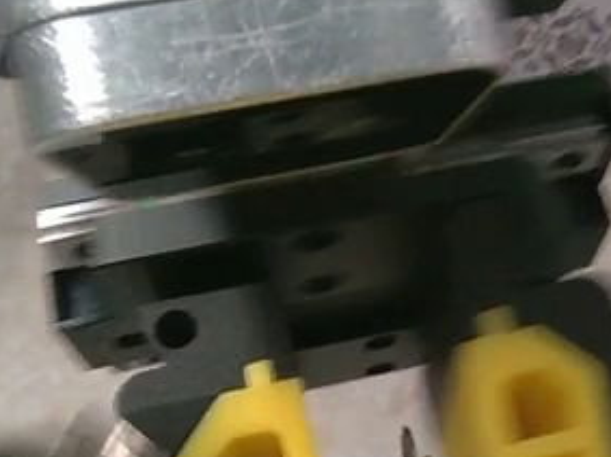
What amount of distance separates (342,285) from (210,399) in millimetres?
33

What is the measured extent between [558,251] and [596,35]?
0.697 metres

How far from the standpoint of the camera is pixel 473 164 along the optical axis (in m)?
0.137

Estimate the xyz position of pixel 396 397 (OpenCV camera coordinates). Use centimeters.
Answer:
(5.4, 10.1, 50.0)

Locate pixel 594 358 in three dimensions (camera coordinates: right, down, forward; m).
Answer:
(0.045, 0.020, 0.127)

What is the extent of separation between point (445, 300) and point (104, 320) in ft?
0.183

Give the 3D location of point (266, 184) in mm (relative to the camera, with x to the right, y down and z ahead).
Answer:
(-6, -7, 133)

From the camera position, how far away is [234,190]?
0.438ft

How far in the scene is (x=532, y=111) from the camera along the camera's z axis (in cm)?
14.0

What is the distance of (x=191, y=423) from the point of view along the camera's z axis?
126mm

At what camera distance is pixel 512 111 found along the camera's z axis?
0.460 feet

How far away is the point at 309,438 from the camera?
4.85 inches

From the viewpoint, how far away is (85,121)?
0.074 meters

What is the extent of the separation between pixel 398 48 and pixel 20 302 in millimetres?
481

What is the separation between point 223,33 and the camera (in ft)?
0.240

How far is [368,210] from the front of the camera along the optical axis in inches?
5.14
